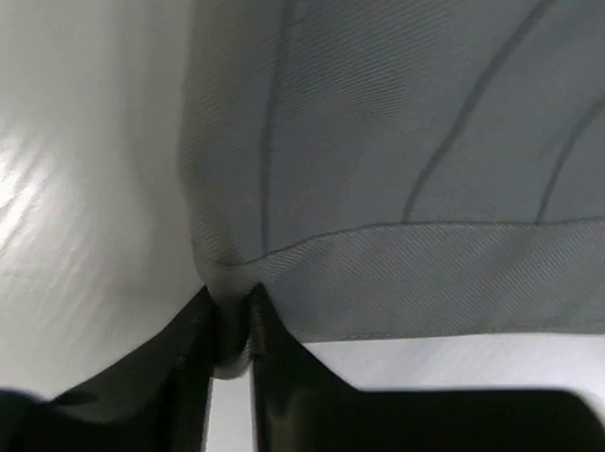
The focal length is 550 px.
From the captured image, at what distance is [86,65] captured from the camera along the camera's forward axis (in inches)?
4.65

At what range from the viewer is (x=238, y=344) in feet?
0.471

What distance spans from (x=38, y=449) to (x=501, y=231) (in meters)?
0.148

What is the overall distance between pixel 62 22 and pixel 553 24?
11.3cm

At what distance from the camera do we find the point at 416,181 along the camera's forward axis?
0.146m

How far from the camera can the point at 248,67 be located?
12.4cm

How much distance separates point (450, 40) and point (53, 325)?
123 mm

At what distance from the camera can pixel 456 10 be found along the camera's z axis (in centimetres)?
12.7

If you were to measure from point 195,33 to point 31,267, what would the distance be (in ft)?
0.233

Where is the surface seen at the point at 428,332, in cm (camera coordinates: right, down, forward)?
(4.0, 3.4, 17.7)

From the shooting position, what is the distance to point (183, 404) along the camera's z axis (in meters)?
0.078

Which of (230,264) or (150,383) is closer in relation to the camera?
(150,383)

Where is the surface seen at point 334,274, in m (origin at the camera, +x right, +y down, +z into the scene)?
(0.009, 0.013, 0.152)

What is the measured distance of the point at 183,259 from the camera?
14.4 cm

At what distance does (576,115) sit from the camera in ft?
0.489

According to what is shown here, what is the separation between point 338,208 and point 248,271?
2.9 cm

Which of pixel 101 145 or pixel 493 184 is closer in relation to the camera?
pixel 101 145

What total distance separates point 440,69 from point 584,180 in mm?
59

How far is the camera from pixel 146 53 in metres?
0.121

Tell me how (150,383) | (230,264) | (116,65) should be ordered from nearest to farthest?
(150,383), (116,65), (230,264)

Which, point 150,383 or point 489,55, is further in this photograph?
point 489,55

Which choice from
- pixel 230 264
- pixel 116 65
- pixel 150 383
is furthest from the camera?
pixel 230 264

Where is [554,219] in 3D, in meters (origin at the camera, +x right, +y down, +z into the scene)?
(0.073, -0.002, 0.165)
